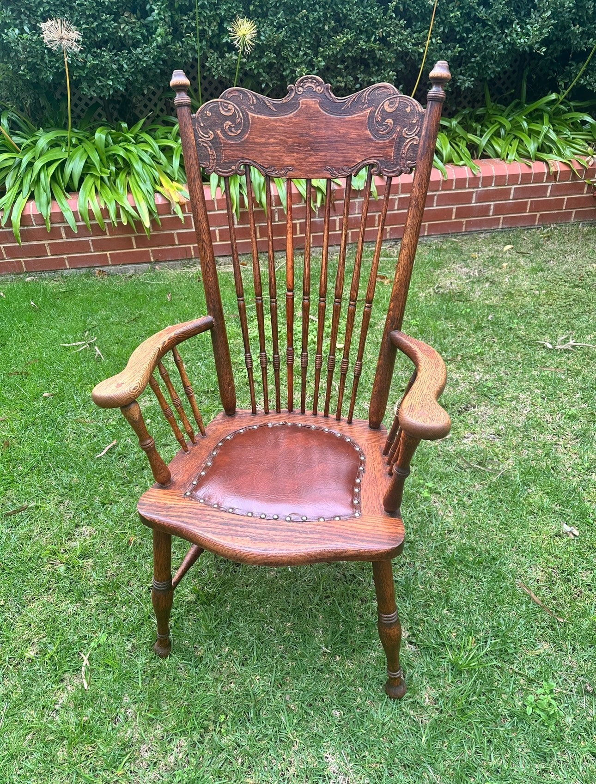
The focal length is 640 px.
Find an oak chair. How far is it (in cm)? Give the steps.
Location: (295, 447)
Edges: (168, 654), (318, 80)
Apparent span = sqrt((318 - 168)^2 + (654 - 80)^2) = 593 px
Real span: about 113.2 cm
Depth = focal length * real span / apparent span = 640 * 113.2 / 593 = 122.2 cm
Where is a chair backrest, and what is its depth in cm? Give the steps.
Location: (324, 158)
Edges: (305, 409), (314, 77)
Apparent span = sqrt((314 - 305)^2 + (409 - 77)^2) = 332 px
Real span: about 64.3 cm
Depth = focal length * real span / apparent span = 640 * 64.3 / 332 = 124.0 cm
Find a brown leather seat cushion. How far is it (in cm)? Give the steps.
Location: (283, 473)
Edges: (197, 476), (361, 473)
Apparent span = sqrt((361 - 197)^2 + (476 - 473)^2) = 164 px
Real span: about 31.5 cm
Depth = focal length * real span / apparent span = 640 * 31.5 / 164 = 122.9 cm
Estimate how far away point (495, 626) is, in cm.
137.8
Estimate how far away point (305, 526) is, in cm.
111.4
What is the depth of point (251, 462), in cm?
125.7
